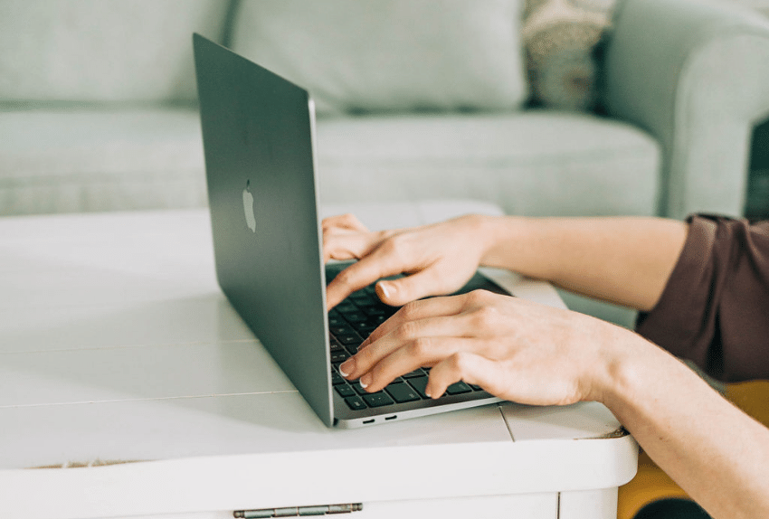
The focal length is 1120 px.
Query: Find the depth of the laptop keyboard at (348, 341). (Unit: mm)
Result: 822 mm.
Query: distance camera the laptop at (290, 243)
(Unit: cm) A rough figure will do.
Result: 72 cm.
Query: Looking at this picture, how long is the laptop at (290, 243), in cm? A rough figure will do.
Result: 29 cm.
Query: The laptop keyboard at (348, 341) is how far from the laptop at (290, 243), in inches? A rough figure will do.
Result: 5 in.
